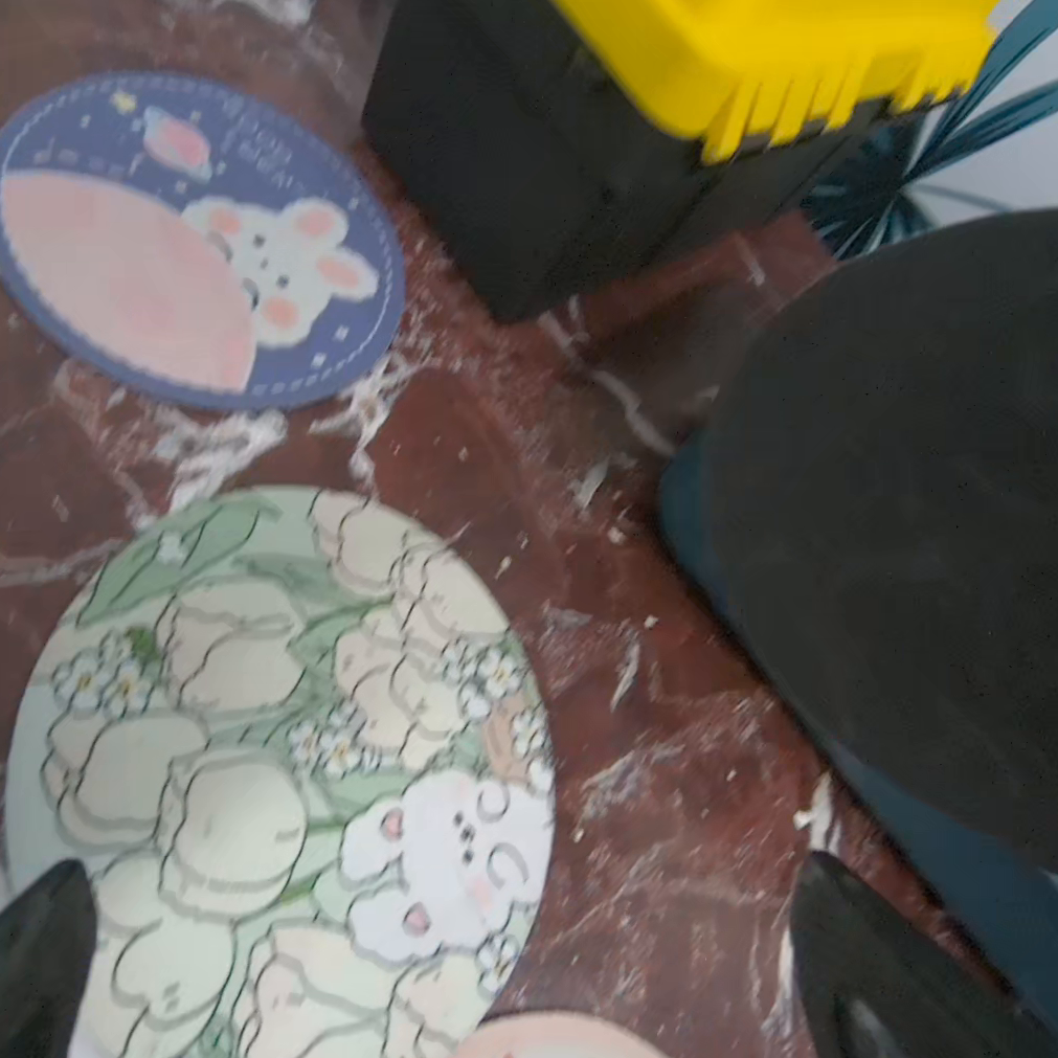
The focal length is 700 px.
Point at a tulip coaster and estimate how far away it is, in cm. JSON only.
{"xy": [279, 742], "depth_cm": 23.2}
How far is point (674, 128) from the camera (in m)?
0.25
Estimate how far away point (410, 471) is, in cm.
30.2
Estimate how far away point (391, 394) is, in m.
0.32
